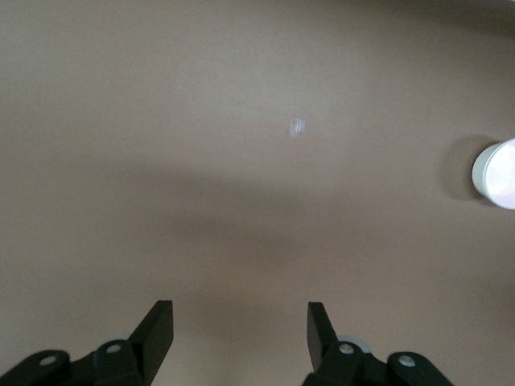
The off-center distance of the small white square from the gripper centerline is 2.9in right.
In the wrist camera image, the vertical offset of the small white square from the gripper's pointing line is 5.8in up.
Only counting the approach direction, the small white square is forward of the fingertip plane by 14.9in.
